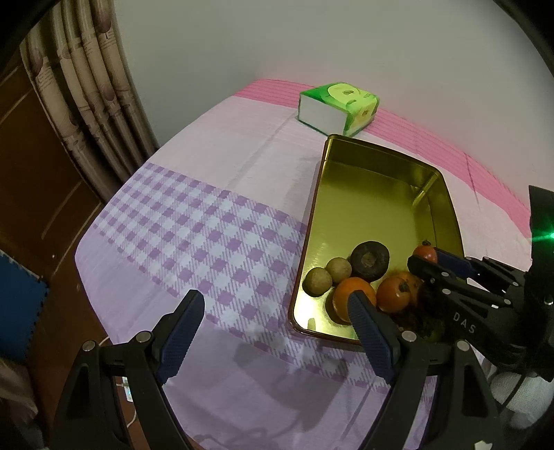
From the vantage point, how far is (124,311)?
179 mm

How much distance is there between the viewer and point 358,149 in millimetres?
256

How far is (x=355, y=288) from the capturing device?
0.167 m

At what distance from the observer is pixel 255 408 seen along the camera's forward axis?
14.3 centimetres

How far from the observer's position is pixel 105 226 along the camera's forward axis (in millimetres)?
232

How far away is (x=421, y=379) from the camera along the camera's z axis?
0.045 meters

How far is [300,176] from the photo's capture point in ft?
0.890

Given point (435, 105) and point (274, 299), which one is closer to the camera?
point (274, 299)

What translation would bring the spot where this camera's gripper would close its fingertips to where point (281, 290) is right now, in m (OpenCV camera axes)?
(0.005, 0.017, 0.068)

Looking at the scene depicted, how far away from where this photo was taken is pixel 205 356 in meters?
0.166

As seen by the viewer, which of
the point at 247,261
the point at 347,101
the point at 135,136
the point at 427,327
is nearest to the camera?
the point at 427,327

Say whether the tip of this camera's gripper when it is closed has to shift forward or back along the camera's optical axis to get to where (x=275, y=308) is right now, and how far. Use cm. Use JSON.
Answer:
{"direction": "forward", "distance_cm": 6.0}

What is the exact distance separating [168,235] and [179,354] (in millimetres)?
181

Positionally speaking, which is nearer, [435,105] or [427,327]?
[427,327]

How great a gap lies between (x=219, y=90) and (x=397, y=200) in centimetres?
62.2

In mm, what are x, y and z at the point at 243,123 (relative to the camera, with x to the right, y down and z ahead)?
(-57, -199, 339)

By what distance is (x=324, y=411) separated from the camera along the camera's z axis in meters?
0.141

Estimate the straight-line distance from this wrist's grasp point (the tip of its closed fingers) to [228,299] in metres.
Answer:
0.080

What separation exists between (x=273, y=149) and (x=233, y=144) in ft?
0.211

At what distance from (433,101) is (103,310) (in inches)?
27.22

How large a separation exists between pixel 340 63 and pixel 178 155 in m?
0.410

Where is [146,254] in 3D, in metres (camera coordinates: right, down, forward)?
(-0.149, 0.022, 0.214)

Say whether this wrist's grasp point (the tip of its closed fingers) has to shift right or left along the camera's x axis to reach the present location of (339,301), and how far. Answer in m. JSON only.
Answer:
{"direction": "right", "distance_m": 0.054}

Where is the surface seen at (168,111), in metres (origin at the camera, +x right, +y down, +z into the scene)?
(-0.463, -0.534, 0.720)

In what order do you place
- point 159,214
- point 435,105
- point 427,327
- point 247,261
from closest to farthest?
point 427,327 < point 247,261 < point 159,214 < point 435,105

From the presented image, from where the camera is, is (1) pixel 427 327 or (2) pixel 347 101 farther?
(2) pixel 347 101

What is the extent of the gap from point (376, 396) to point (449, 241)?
0.192 meters
